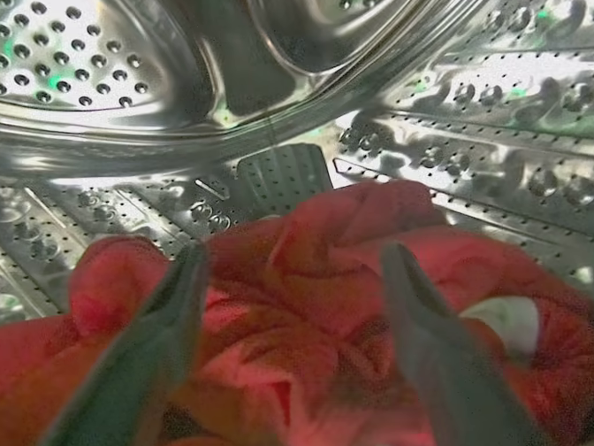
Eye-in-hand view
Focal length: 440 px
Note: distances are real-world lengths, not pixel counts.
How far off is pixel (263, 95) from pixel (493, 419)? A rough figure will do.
Measured point to point, pixel (493, 419) and pixel (263, 95) are 32 centimetres apart.
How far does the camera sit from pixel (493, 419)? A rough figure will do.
From the viewpoint of this photo, pixel (493, 419) is 6 centimetres away.
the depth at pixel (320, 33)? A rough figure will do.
The camera depth at pixel (320, 33) is 33 centimetres.
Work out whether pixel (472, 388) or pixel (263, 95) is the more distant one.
Between pixel (472, 388) and pixel (263, 95), the object deeper in the scene is pixel (263, 95).
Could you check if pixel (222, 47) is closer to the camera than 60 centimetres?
yep
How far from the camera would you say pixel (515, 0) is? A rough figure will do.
Pixel (515, 0) lies at roughly 28 centimetres from the camera.
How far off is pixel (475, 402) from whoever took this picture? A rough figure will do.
The camera is separated from pixel (475, 402) by 6 centimetres.
